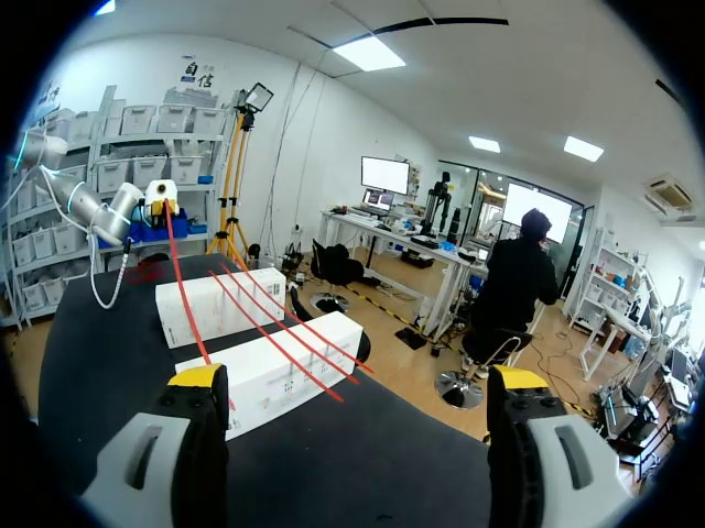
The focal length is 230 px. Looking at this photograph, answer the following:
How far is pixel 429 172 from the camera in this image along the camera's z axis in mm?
5411

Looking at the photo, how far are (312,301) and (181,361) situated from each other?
1.87 m

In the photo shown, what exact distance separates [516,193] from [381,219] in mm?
1438

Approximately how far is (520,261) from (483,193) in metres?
4.88

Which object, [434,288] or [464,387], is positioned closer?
[464,387]

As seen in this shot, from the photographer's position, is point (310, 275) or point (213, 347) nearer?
point (213, 347)

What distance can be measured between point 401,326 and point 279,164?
7.421 feet

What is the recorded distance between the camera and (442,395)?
127.9 cm

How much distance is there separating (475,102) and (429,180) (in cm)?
341.5

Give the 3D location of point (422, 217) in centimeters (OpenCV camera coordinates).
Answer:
(142.7, -115.6, 493.9)

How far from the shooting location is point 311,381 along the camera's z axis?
0.31m

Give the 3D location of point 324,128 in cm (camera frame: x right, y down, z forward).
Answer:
(-45.9, -191.9, 271.6)

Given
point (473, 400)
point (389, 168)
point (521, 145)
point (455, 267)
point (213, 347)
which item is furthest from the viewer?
point (521, 145)

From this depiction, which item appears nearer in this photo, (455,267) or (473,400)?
(473,400)

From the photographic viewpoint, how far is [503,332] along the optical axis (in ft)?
3.08

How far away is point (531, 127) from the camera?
80.93 inches

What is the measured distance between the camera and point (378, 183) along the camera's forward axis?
99.01 inches

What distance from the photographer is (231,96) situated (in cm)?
162.8

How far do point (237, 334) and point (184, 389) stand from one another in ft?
1.39

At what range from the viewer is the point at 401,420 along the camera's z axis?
31.3cm

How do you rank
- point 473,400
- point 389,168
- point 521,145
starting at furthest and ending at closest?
point 521,145 → point 389,168 → point 473,400

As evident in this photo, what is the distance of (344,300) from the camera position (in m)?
2.24

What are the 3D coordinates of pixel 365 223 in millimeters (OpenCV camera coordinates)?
(67, -436, 2203)
